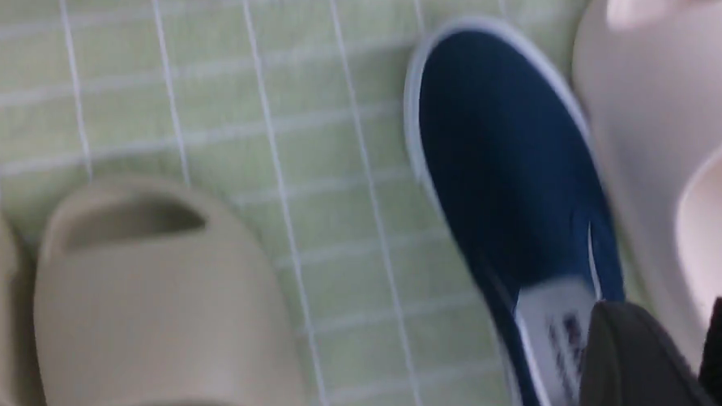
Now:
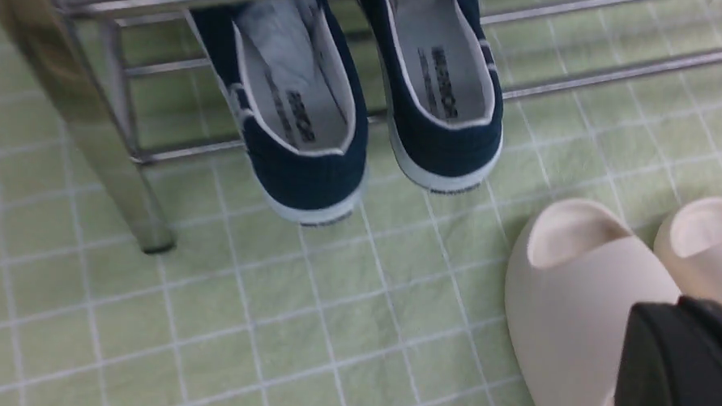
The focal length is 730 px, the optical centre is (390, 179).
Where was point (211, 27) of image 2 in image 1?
out of view
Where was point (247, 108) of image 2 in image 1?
out of view
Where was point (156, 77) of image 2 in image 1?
out of view
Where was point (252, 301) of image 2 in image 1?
[265, 27]
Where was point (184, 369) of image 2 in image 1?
[184, 99]
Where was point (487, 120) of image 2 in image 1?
out of view
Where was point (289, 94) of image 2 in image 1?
out of view
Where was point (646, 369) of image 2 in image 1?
on the gripper
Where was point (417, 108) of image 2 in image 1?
out of view
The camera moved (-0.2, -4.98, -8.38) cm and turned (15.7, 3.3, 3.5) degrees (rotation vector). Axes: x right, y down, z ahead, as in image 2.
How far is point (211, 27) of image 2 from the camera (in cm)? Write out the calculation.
In image 1: out of view, so can't triangulate
Depth ≈ 41.7 cm
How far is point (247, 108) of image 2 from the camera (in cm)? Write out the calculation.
In image 1: out of view, so can't triangulate
Depth ≈ 38.8 cm
